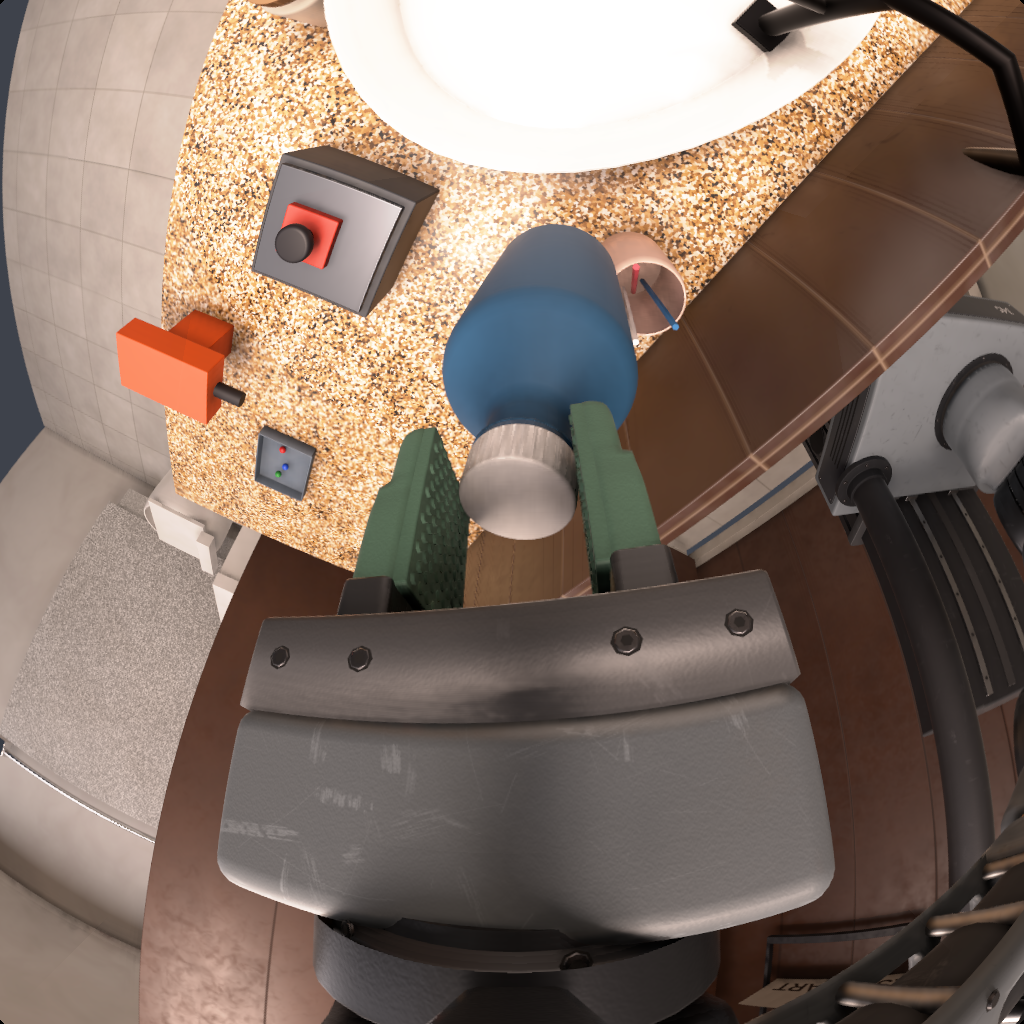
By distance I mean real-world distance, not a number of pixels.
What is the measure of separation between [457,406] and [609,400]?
62mm

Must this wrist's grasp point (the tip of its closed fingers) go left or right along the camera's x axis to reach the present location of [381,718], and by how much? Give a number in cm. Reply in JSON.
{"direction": "left", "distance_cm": 2.1}

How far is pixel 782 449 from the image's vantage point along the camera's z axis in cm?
27.0

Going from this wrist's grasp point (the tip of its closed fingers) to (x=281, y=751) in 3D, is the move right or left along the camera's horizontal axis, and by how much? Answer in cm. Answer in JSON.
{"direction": "left", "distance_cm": 3.8}

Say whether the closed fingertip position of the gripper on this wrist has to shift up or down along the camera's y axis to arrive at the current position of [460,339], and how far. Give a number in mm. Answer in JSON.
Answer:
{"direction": "up", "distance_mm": 52}

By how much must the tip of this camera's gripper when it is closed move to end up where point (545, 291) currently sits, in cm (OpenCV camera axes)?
(1.2, -6.6, 1.4)

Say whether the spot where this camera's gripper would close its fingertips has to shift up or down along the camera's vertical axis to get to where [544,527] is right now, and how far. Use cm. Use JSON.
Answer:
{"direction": "down", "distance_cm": 2.0}

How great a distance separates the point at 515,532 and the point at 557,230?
0.198 metres

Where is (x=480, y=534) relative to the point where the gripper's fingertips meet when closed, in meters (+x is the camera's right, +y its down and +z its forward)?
(-0.057, 0.055, 0.650)

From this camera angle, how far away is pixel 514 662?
0.204 feet

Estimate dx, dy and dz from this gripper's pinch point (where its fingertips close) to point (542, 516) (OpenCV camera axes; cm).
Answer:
(0.9, 1.6, 0.2)

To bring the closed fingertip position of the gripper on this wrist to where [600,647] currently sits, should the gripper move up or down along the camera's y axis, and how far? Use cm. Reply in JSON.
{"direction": "down", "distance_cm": 3.5}

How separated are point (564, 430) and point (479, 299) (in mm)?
67

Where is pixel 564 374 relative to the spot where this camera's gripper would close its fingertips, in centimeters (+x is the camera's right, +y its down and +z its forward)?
(1.7, -3.3, 1.4)

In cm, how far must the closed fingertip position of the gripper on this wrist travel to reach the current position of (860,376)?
25.6

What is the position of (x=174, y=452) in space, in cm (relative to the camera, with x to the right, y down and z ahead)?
(-67.0, -11.8, 67.7)

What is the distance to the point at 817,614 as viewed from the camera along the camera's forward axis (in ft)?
4.698

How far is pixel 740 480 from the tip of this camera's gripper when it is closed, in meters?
0.240

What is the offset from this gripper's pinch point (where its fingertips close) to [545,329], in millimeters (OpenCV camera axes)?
(11, -49, 12)

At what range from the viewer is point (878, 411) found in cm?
36.1
